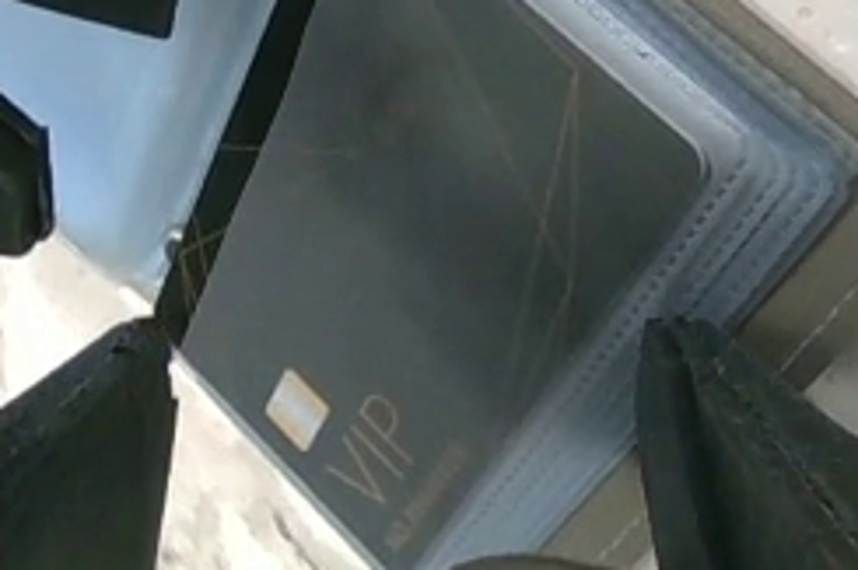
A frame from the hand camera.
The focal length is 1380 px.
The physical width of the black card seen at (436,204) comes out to 5.2 centimeters.
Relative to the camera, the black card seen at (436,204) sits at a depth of 16.0 centimeters.
